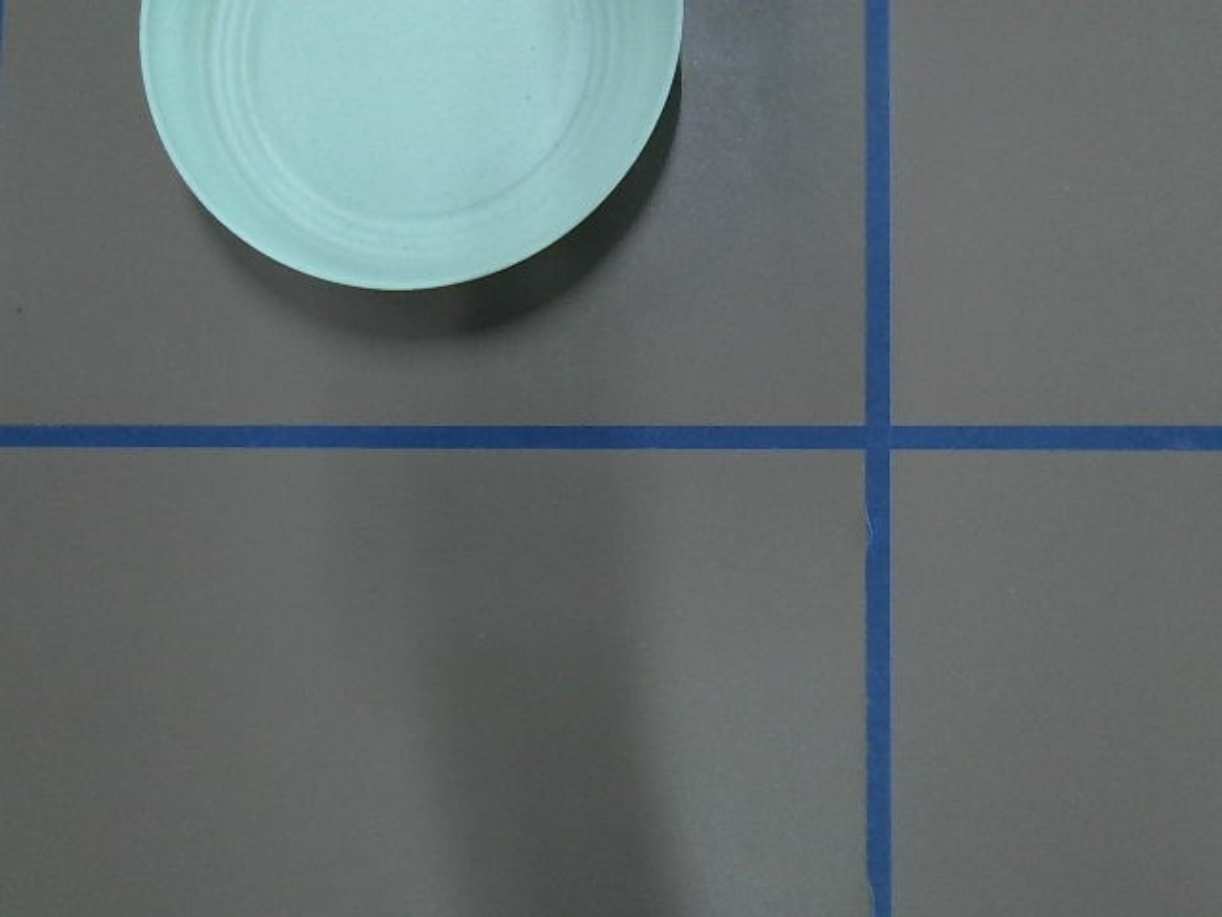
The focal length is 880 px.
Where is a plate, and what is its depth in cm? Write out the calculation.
Position in the image: (392, 144)
Opposite edges: (165, 145), (642, 145)
Size in the image = 642 - 165 = 477 px
Actual size: about 20.2 cm
Distance from the camera = focal length * actual size / size in the image = 880 * 20.2 / 477 = 37.3 cm
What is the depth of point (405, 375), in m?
0.39
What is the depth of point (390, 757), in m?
0.39
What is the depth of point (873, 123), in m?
0.38
